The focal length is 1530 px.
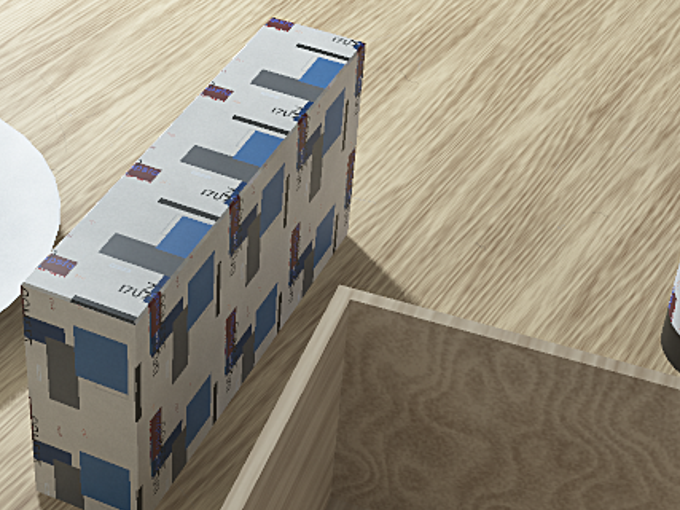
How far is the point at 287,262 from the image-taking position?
55.5cm

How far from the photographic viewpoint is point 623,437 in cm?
45.1

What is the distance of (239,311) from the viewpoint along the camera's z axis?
521 millimetres

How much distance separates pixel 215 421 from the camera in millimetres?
533

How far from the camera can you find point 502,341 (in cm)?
44.4

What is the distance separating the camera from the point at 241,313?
0.523 metres

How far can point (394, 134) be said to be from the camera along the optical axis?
0.679m

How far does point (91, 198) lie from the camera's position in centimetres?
62.8

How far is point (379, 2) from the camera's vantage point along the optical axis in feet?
2.520
